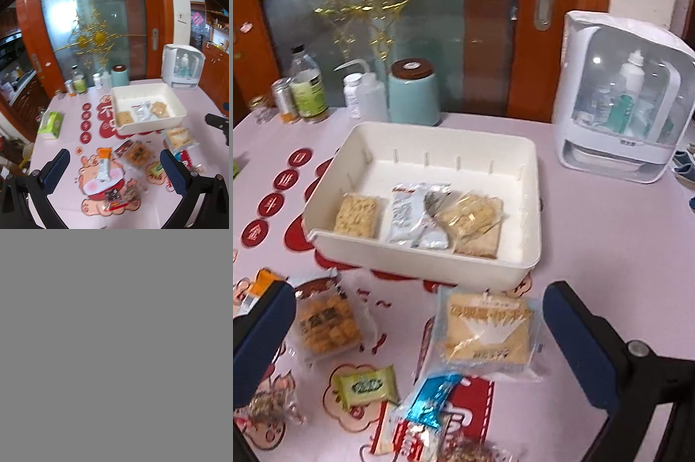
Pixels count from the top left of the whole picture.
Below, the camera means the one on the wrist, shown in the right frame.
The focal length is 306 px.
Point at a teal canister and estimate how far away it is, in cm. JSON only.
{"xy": [414, 91], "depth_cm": 58.0}
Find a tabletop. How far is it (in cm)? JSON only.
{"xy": [619, 231], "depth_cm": 44.3}
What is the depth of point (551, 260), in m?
0.421
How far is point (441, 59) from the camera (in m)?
0.654
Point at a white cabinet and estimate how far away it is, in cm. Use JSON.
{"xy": [626, 101], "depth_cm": 42.8}
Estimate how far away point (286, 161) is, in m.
0.612
